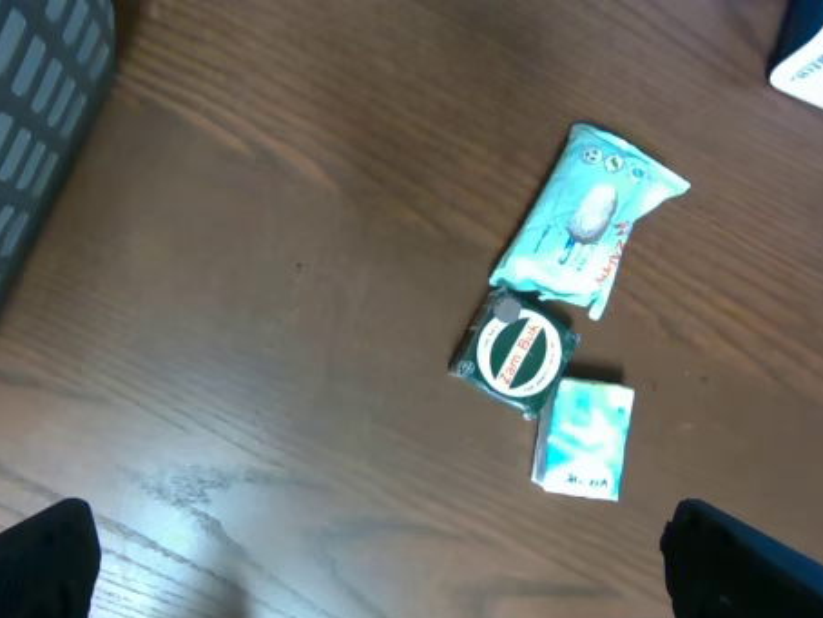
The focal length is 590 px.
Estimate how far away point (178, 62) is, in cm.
38.0
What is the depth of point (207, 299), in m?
0.380
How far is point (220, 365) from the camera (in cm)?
38.1
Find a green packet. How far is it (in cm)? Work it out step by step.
Pixel: (513, 352)
Edges: (470, 326), (559, 378)
Size in the image = √((559 - 470)² + (378 - 326)²) = 103 px
Actual size ≈ 6.7 cm
Distance = focal length × actual size / size in the image = 590 × 6.7 / 103 = 38.4 cm
